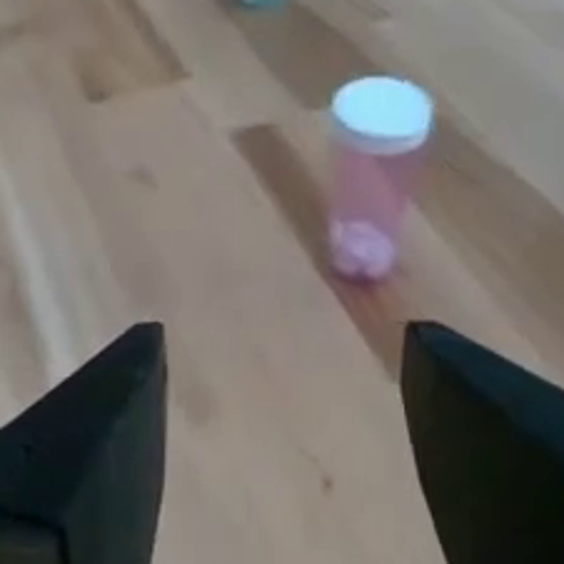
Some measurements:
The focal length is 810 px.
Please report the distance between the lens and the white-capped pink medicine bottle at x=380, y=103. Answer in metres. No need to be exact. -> 0.22 metres from the camera.
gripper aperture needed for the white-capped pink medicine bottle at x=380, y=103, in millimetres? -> 23 millimetres wide.
